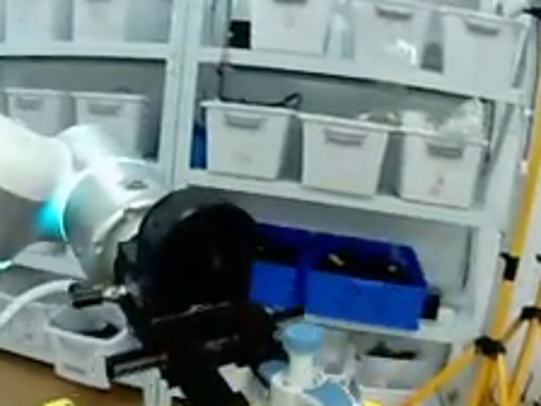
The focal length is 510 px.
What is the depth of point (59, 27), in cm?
179.8
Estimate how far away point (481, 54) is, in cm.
143.5
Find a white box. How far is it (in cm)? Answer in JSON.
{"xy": [344, 151], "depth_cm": 152.3}
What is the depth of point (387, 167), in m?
1.674
